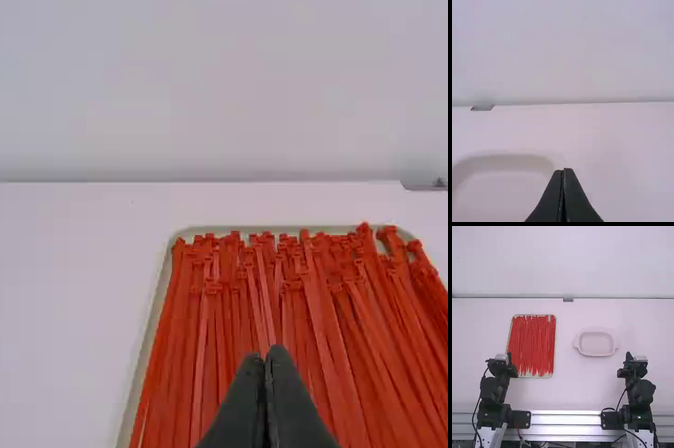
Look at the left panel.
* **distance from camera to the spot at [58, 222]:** 48.9 cm
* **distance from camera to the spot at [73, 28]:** 49.7 cm
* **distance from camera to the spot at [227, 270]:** 39.1 cm
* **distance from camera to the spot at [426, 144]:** 55.0 cm
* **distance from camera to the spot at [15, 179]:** 60.5 cm
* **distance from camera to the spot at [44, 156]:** 58.4 cm
